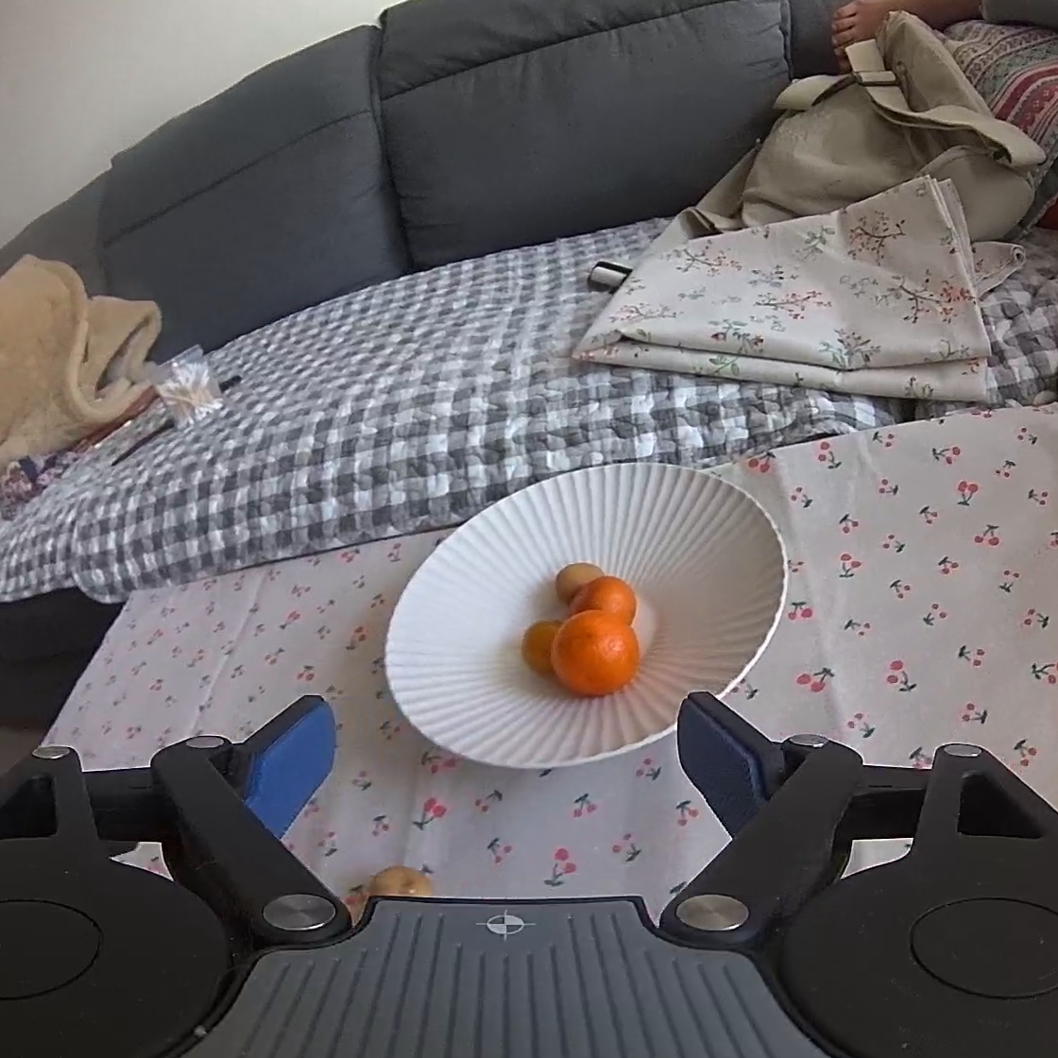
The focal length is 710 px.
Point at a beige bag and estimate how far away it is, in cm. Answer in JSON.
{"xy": [908, 116], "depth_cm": 48.1}
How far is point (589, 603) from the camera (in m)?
0.359
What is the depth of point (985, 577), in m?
0.301
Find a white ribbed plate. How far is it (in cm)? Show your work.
Location: (697, 551)
Endpoints: (400, 708), (771, 523)
Apparent size = sqrt((771 - 400)^2 + (708 - 523)^2) = 415 px
Physical size ≈ 21.0 cm
Depth = focal length * physical size / apparent size = 710 * 21.0 / 415 = 35.9 cm
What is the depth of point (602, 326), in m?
0.518
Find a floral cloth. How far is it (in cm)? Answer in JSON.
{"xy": [861, 299], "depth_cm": 46.7}
